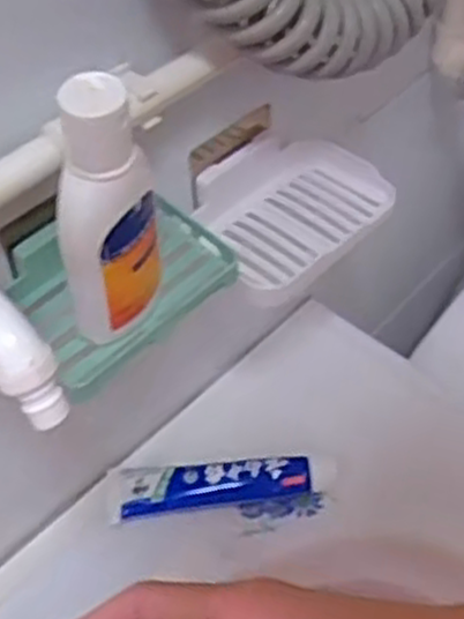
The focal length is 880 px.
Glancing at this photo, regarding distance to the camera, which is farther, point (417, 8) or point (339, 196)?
point (339, 196)

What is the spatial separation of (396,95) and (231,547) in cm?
41.5

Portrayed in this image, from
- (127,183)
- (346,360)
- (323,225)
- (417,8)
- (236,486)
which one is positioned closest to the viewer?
(127,183)

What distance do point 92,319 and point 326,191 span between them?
232 mm

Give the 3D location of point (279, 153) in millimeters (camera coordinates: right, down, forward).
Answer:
(35, -114, 636)

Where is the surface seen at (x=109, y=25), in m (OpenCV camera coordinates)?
(-0.069, -0.158, 0.482)

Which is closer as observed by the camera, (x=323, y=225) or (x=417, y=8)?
(x=417, y=8)

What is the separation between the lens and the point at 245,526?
0.676 meters

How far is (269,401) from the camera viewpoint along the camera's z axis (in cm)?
71.8

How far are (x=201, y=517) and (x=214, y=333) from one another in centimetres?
14.4

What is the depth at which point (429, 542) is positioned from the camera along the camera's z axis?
667 mm

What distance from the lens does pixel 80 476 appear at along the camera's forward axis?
2.285 feet

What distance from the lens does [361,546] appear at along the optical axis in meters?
0.670

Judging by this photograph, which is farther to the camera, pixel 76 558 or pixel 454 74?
pixel 454 74

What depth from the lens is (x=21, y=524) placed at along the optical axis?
2.227 feet

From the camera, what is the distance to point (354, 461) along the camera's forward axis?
0.701m

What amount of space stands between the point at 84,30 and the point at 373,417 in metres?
0.394

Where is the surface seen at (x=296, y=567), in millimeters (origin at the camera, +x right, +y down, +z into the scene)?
(48, 187, 672)

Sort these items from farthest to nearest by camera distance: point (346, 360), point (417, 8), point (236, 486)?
point (346, 360)
point (236, 486)
point (417, 8)

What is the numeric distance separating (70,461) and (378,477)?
0.234m

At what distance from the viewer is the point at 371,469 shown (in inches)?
27.45

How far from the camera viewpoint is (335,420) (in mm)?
716

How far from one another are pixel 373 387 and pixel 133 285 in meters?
0.330
